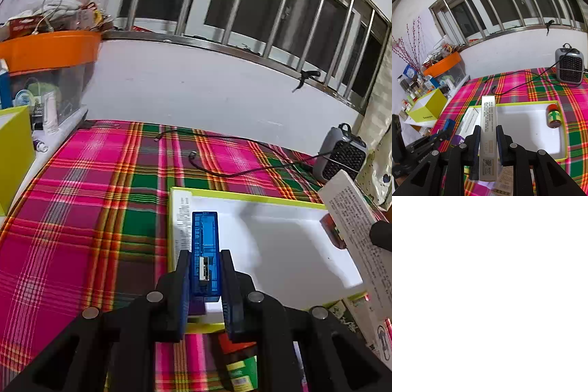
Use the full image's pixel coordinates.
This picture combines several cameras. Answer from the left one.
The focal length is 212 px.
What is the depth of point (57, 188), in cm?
23.9
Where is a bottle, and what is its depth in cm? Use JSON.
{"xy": [238, 368], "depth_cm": 11.6}
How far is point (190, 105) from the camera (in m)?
0.60
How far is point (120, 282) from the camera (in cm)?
17.5
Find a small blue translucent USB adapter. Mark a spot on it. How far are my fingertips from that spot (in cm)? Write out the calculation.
Where the fingertips would meet: pixel (205, 256), depth: about 13.1 cm
Small blue translucent USB adapter: pixel (205, 252), depth: about 11.7 cm
Forward = object depth - fingertip depth = 11.7 - 13.1 = -1.4 cm
Right of the fingertips: about 0.0 cm
Down from the fingertips: about -0.6 cm
Distance = sqrt(forward^2 + right^2 + down^2) = sqrt((-1.4)^2 + 0.0^2 + (-0.6)^2) = 1.5 cm
